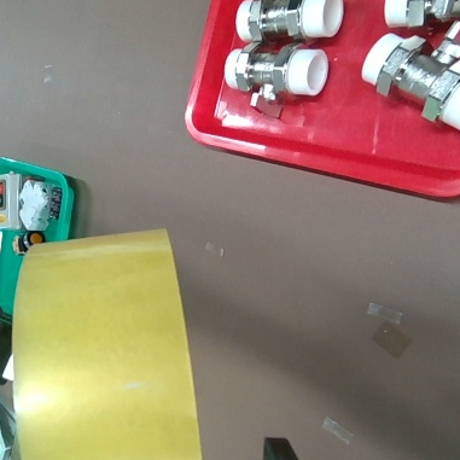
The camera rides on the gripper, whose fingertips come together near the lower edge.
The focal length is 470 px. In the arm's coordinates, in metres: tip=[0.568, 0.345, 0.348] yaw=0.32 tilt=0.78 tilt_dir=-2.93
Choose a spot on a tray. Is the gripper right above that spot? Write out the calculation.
Tray: pixel (353, 133)
Where the gripper would land: (130, 447)
Offset right in the image ≈ -0.062 m (as if seen from straight overhead; perspective puts the point's pixel right of the landing spot)
Offset up in the image ≈ 0.186 m
Image right, in the arm's axes = (cos(yaw), sin(yaw)) = (cos(0.32), sin(0.32)) = (0.949, 0.315)
Image up, in the arm's axes = (-sin(yaw), cos(yaw)) = (-0.315, 0.949)
Move = offset right × image right + offset up × image up = -0.062 × (0.949, 0.315) + 0.186 × (-0.315, 0.949) = (-0.117, 0.157) m
Goal = tip + move = (0.568, 0.345) + (-0.117, 0.157) = (0.451, 0.502) m
Length of the move = √((-0.117)² + 0.157²) = 0.196 m
Lined up (within 0.02 m)? 0.196 ≥ 0.02, so no
